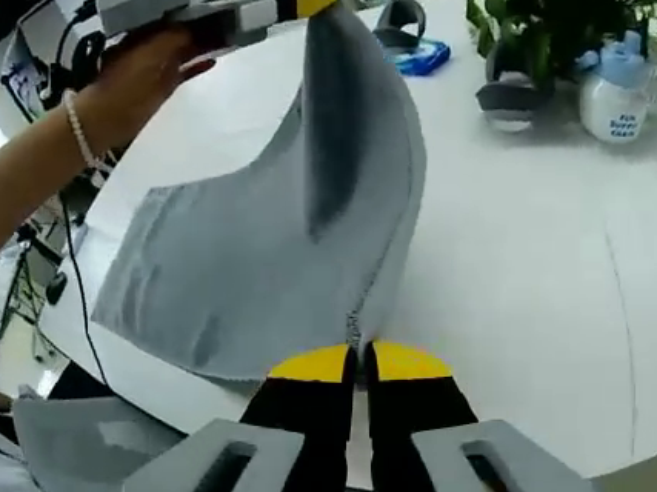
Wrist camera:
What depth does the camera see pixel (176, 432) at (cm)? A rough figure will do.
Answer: 35 cm
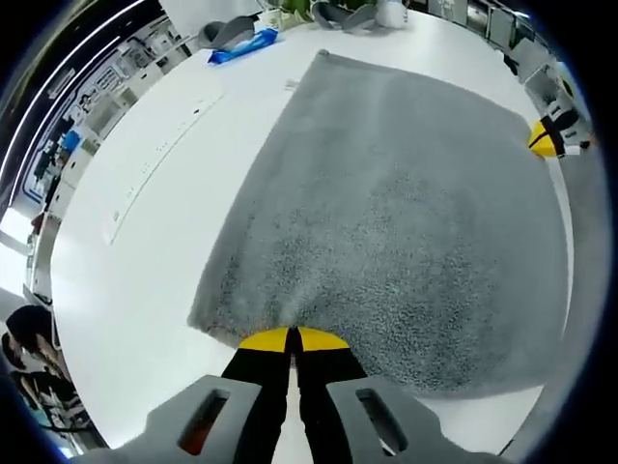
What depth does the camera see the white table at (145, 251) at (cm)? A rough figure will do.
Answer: 17 cm
